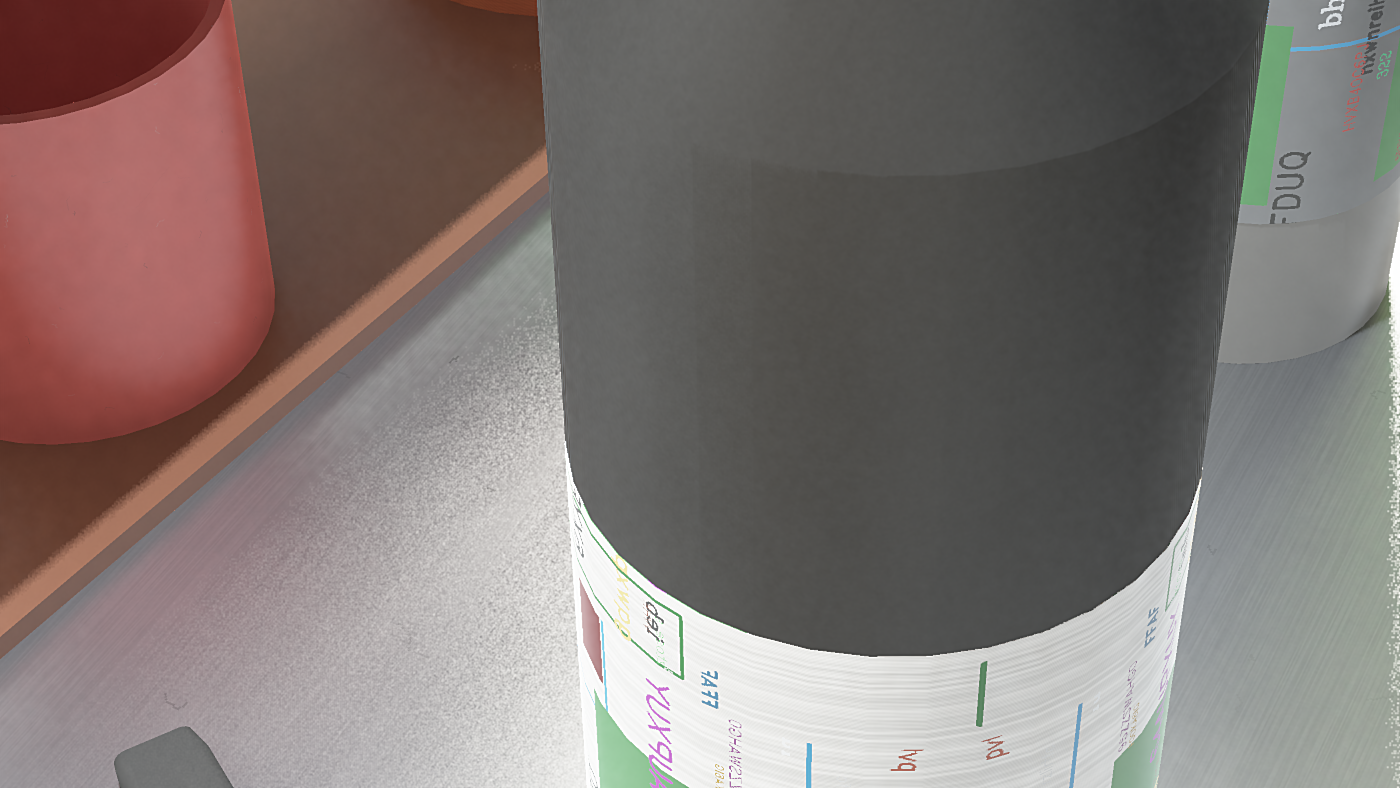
At what distance from the camera does pixel [345, 337] appear? Round it.
Answer: 25 inches
Let me know how far beyond pixel [192, 399] pixel [473, 42] sits along the viewing direction. Round it.
Answer: 4 inches
i need the depth for pixel [426, 173]
Round it.
Answer: 27 inches
What is the depth value of pixel [37, 643]? Round it.
Answer: 23 inches
How far away does pixel [546, 203] sit from the point where this was shot? Round it.
Answer: 27 inches
Depth estimate for pixel [441, 133], please. Round it.
Answer: 27 inches
Distance, pixel [473, 42] to pixel [426, 173]? Round it.
Answer: 2 inches
